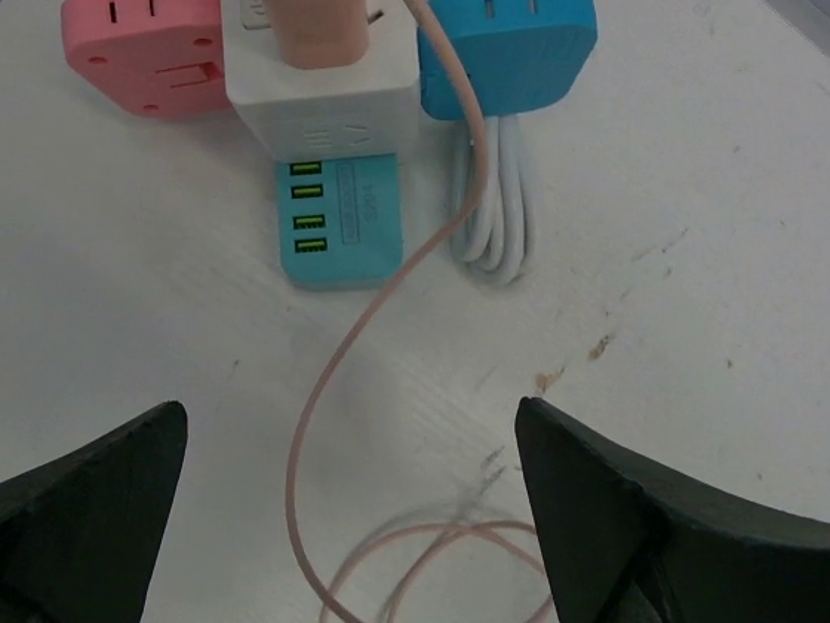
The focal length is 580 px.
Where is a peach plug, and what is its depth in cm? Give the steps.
Location: (319, 8)
Opposite edges: (267, 12), (366, 12)
Span in the image = 366 − 267 = 99 px
True span ≈ 2.7 cm
Depth = focal length × true span ÷ span in the image = 580 × 2.7 ÷ 99 = 15.8 cm
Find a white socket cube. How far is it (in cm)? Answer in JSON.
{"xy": [323, 106], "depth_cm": 18.1}
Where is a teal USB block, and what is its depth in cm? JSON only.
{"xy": [341, 223], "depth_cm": 23.0}
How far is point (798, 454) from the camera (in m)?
0.286
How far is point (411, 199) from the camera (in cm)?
26.8
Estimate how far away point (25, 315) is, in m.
0.243
